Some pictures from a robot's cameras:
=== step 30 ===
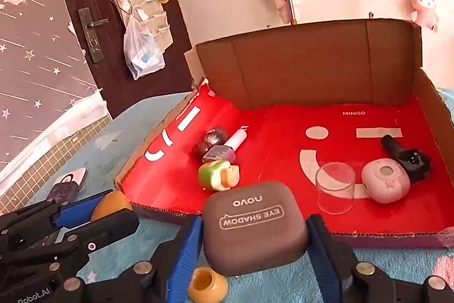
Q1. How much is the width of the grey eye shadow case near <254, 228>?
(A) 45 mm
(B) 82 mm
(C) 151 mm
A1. (A)

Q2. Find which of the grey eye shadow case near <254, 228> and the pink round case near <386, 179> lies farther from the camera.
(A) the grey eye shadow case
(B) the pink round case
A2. (B)

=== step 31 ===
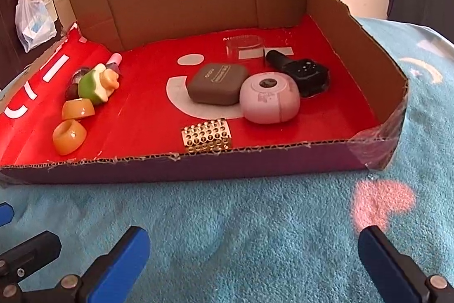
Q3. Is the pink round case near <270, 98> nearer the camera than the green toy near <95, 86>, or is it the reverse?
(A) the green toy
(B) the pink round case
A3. (B)

